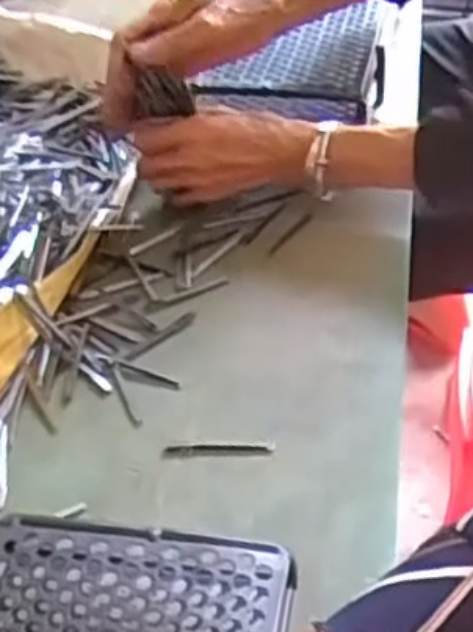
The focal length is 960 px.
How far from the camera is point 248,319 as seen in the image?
0.675 metres

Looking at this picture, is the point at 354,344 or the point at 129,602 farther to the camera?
the point at 354,344

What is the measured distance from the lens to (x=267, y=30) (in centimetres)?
74.1

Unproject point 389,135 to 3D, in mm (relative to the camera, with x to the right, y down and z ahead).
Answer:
(114, -134, 716)

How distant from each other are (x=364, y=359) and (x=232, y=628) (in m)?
0.253

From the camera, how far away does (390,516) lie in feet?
1.819

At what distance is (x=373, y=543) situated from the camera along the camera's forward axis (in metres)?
0.542

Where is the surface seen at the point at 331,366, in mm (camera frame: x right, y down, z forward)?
(62, 33, 635)

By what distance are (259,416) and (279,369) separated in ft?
0.133

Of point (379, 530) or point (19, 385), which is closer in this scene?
point (379, 530)

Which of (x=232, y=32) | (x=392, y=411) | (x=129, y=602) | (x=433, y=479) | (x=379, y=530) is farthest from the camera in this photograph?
(x=433, y=479)

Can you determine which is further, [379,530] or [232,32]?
[232,32]

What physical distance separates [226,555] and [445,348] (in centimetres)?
118.1

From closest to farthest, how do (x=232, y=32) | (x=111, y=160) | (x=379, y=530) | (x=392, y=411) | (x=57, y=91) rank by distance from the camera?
(x=379, y=530) < (x=392, y=411) < (x=232, y=32) < (x=111, y=160) < (x=57, y=91)

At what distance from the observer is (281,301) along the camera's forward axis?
0.695 meters

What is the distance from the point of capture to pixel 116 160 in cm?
85.9

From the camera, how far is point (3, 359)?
0.647 metres

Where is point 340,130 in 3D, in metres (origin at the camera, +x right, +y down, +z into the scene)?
(0.080, -0.142, 0.738)

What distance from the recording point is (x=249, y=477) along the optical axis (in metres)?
0.582

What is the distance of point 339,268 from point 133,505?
0.259m

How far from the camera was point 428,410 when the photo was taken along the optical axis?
1.469m

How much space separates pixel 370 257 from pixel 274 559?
1.114ft

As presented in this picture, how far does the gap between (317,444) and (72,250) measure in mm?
248
